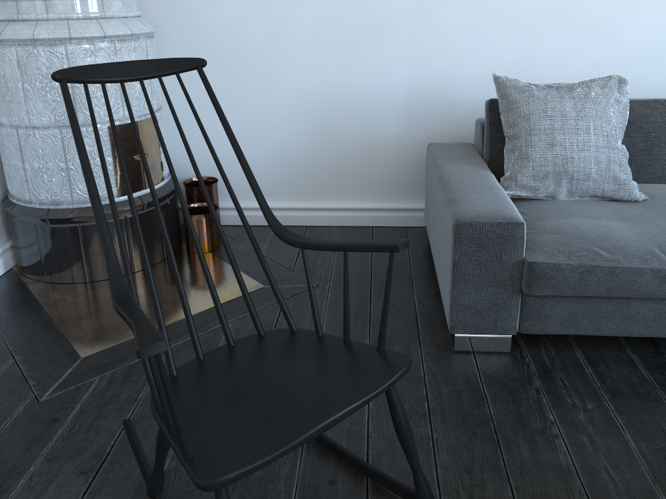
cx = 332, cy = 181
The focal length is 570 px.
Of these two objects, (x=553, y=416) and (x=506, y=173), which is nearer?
(x=553, y=416)

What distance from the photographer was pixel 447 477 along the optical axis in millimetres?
1423

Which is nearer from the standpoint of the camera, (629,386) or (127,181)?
(127,181)

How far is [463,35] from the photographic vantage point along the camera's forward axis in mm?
2707

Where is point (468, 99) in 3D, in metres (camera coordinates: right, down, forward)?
(0.66, -0.40, 2.79)

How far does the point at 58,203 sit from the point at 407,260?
152cm

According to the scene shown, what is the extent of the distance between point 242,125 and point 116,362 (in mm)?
1368

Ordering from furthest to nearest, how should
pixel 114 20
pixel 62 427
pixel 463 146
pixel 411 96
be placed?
pixel 411 96, pixel 463 146, pixel 114 20, pixel 62 427

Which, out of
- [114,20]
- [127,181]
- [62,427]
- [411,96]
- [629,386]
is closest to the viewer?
[127,181]

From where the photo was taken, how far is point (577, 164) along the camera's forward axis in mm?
2122

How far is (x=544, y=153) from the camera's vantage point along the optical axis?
2143 millimetres

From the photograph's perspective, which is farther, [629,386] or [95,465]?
[629,386]

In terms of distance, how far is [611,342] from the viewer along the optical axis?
1.97 m

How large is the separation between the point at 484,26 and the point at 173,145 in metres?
1.66

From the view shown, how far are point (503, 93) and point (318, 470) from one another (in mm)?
1534

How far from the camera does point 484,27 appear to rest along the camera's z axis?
2690 mm

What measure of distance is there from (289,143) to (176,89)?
629 millimetres

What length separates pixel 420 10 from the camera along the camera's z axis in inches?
106

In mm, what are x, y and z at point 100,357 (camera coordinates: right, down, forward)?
(-789, 597, 1945)

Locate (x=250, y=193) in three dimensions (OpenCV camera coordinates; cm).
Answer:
(-44, 6, 303)

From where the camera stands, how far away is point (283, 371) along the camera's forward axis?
4.13ft

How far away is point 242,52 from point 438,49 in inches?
37.4

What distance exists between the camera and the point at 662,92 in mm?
2722
